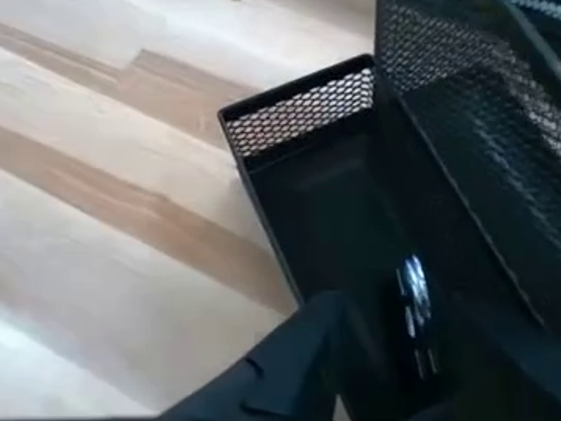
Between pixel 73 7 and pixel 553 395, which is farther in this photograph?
pixel 73 7

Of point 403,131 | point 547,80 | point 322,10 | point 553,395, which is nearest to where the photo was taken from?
point 553,395

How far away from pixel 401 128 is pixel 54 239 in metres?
0.128

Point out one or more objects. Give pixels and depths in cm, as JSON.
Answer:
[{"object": "small black clip", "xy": [414, 319], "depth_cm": 15.6}]

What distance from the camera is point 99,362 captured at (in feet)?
0.569

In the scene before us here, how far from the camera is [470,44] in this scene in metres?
0.100

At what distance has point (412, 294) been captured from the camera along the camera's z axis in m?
0.158

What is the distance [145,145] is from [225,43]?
5.6cm

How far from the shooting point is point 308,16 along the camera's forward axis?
0.225 metres

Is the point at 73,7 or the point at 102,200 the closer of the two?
the point at 102,200

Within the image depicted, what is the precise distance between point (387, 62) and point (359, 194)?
0.051 m

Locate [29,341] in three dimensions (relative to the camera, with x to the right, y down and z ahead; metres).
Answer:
(-0.081, 0.043, 0.179)

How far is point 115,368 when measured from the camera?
6.78 inches

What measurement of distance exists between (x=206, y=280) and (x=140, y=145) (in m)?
0.062

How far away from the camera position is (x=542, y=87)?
0.082 m

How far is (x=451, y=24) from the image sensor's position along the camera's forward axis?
10.3 centimetres

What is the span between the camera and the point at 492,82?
9.9cm

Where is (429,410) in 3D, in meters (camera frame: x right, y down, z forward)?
(0.045, 0.060, 0.147)
